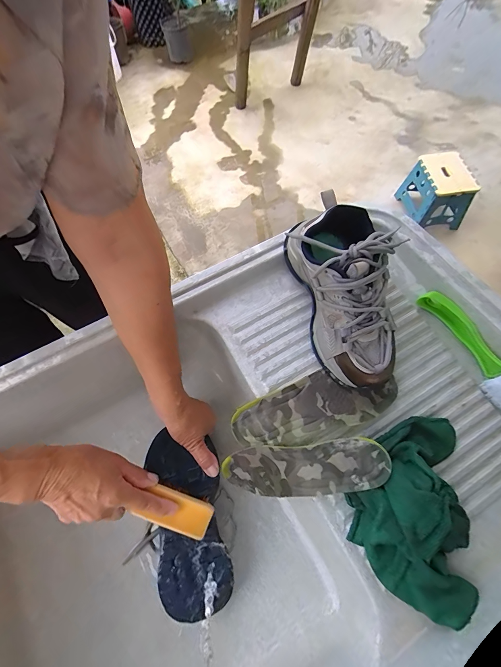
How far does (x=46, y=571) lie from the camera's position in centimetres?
43.5

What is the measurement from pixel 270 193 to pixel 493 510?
159.7cm

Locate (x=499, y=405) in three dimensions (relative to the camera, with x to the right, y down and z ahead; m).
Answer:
(0.329, 0.096, 0.392)

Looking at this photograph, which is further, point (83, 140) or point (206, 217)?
point (206, 217)

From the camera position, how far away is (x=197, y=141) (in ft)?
6.263

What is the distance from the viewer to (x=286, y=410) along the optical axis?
0.376 meters

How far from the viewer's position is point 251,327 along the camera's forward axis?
417 mm

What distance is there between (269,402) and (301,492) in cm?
11.4

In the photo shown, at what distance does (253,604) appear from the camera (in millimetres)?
422

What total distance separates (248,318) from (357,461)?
0.226 metres

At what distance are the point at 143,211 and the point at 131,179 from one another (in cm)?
4.2

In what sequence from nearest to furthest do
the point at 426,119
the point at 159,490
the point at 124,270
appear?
the point at 124,270, the point at 159,490, the point at 426,119

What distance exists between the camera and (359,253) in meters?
0.332

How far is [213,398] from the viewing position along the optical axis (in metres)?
0.543

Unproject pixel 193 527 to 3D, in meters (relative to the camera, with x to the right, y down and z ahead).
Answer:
(-0.074, 0.255, 0.389)

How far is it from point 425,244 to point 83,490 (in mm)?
549

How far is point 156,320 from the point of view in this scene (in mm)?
326

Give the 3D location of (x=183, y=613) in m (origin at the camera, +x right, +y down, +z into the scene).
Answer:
(-0.086, 0.361, 0.382)

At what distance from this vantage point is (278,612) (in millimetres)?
408

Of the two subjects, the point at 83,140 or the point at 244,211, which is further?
the point at 244,211

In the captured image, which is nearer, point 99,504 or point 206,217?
point 99,504

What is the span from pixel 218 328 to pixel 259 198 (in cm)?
142.4

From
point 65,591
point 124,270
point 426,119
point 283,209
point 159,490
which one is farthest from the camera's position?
point 426,119
